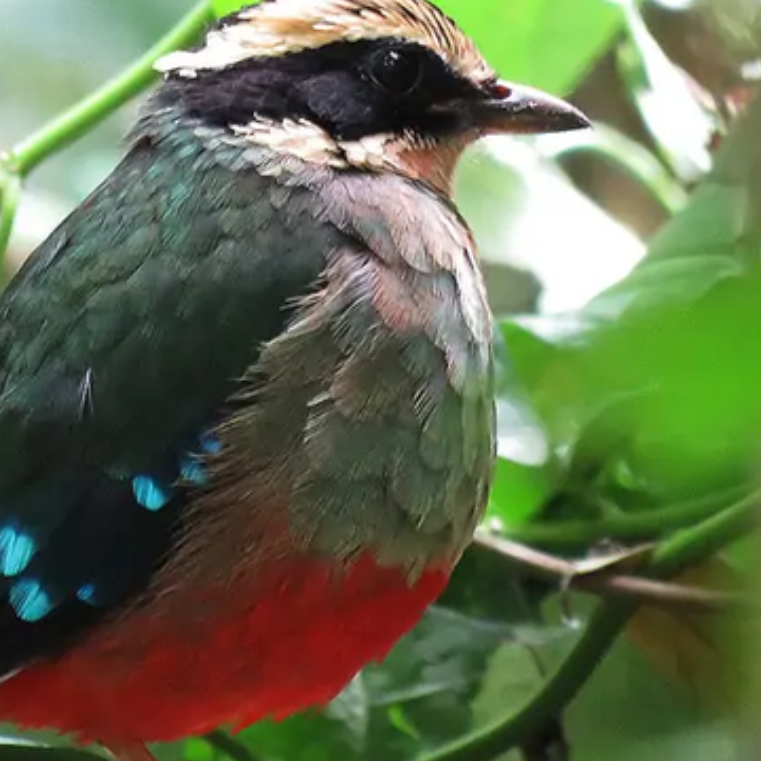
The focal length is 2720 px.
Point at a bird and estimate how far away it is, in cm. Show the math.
Location: (212, 411)
Endpoints: (34, 724), (440, 13)
Apparent span = √((440 - 34)² + (724 - 13)²) = 819 px
Real span ≈ 14.5 cm
Depth = focal length × real span / apparent span = 2720 × 14.5 / 819 = 48.2 cm
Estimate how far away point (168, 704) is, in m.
0.479
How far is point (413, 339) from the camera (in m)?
0.483
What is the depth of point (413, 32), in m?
0.528
